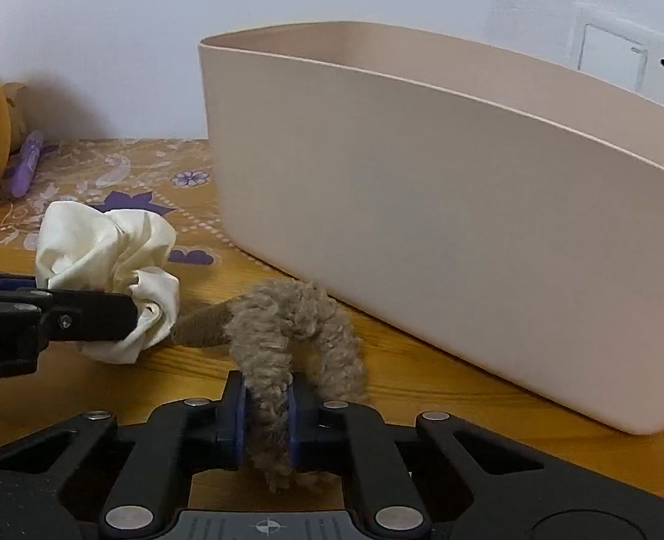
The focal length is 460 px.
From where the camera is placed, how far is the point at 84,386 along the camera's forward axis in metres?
0.17

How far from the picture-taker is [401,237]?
0.18 meters

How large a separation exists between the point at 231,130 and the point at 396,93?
8.9 centimetres

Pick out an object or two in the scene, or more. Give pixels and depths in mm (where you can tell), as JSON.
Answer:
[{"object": "purple pen", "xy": [25, 163], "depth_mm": 320}, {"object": "fuzzy brown scrunchie", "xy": [292, 338]}, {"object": "beige plastic bin", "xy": [483, 241], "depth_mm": 161}]

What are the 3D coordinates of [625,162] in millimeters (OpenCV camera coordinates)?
(91, -32, 116)

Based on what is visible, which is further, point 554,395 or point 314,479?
point 554,395

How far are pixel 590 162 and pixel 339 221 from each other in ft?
0.35

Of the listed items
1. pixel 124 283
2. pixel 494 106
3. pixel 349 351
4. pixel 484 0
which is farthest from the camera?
pixel 484 0

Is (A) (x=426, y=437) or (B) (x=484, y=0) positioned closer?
(A) (x=426, y=437)

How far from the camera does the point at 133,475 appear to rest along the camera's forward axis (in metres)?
0.06

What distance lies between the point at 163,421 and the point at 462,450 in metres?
0.06

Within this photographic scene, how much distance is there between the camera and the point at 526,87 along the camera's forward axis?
0.965 ft

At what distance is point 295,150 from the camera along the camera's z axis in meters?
0.19

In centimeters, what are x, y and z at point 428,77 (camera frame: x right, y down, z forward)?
(7.8, -14.8, 32.7)

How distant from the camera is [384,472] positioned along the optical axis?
0.230ft

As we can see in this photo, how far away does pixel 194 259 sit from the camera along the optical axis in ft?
0.84

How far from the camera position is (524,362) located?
0.18 m
